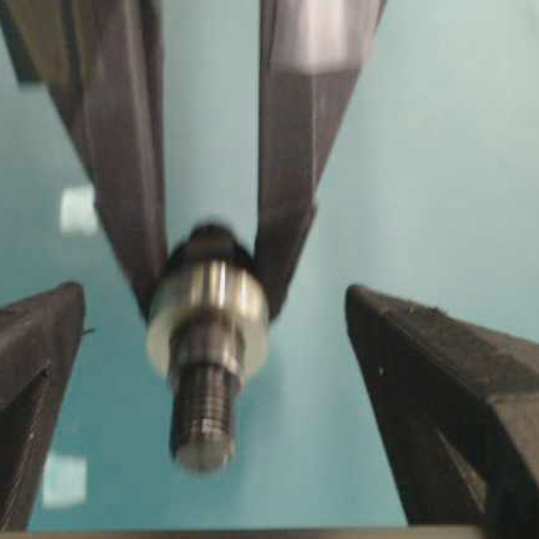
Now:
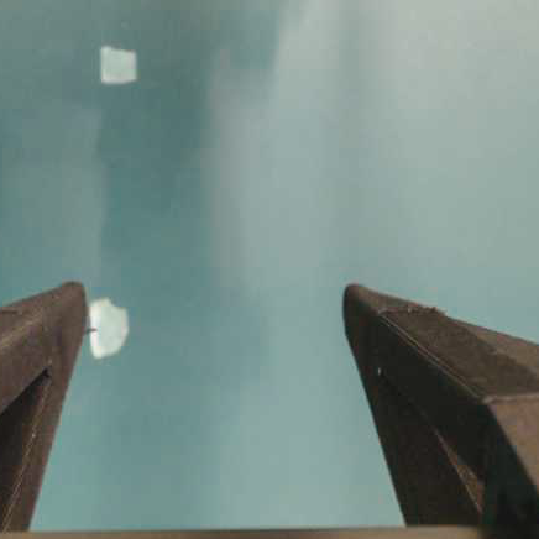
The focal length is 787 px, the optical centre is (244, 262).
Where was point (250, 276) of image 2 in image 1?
out of view
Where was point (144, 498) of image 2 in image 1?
out of view
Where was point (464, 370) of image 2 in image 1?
on the gripper
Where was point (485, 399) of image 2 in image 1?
on the gripper
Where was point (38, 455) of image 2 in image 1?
on the gripper
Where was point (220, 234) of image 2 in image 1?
out of view
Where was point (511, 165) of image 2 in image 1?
out of view
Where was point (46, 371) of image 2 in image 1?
on the gripper
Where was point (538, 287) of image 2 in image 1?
out of view
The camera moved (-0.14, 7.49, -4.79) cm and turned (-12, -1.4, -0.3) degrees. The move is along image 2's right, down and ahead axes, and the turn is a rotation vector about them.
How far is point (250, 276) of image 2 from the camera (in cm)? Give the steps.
Match in image 1: out of view, so can't triangulate
Estimated depth ≈ 22.4 cm
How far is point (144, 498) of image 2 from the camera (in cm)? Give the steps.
Match in image 1: out of view, so can't triangulate
Estimated depth ≈ 20.8 cm
